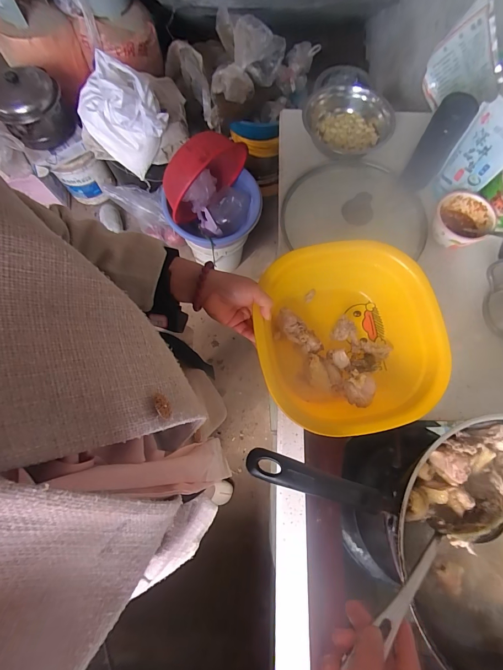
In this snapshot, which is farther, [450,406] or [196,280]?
[450,406]

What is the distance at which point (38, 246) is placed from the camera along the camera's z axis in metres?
0.196

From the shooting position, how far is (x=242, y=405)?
1.365 metres

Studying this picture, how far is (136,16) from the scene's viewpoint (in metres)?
1.208

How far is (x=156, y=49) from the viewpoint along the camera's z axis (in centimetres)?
127.5

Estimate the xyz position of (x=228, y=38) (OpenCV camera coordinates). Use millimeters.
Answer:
(-78, -1017, 1080)

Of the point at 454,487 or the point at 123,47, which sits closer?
the point at 454,487

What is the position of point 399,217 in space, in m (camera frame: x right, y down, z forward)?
(0.339, -0.269, 0.724)

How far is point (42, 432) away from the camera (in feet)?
0.625

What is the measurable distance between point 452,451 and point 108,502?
40.6 cm

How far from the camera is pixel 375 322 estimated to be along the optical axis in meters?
0.558

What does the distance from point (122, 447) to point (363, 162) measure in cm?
75.6

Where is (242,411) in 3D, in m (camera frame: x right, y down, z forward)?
(-0.037, 0.328, 1.354)

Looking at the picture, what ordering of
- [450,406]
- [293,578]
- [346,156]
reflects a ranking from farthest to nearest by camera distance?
[346,156], [450,406], [293,578]

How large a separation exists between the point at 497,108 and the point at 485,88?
0.189m

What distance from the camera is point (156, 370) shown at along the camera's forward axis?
0.254 metres

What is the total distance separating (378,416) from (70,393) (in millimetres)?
382

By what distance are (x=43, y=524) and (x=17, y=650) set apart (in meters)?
0.074

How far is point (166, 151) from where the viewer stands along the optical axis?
1256 millimetres

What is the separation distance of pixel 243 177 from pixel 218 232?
23.6 cm

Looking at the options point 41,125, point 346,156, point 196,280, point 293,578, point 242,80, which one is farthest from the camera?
point 41,125

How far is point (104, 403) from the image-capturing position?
21.7cm

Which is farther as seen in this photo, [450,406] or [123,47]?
[123,47]
